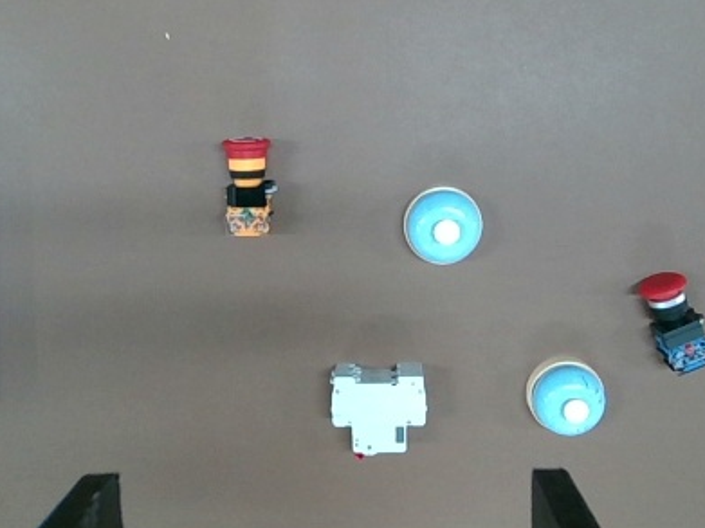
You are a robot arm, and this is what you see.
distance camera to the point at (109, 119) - 574 mm
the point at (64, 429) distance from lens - 630 mm
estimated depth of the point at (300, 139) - 571 mm
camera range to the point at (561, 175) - 567 mm
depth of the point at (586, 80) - 551 mm
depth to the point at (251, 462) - 629 mm
